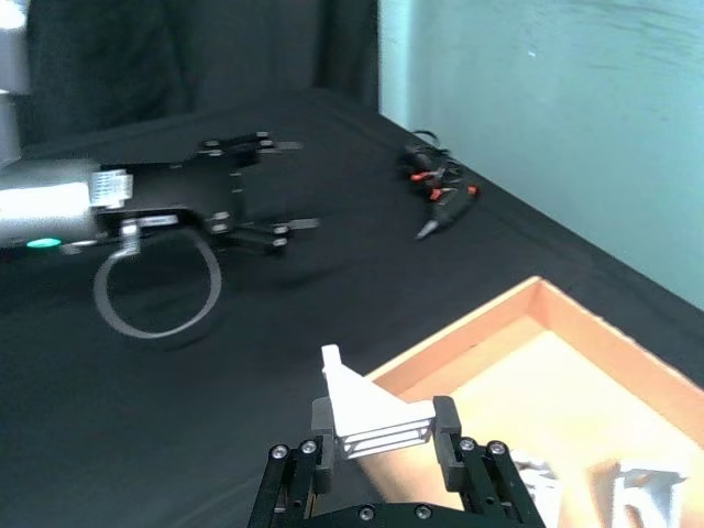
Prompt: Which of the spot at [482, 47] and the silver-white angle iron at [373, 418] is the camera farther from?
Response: spot at [482, 47]

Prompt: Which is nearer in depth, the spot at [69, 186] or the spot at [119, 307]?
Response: spot at [69, 186]

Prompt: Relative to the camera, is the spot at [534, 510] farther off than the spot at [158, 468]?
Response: no

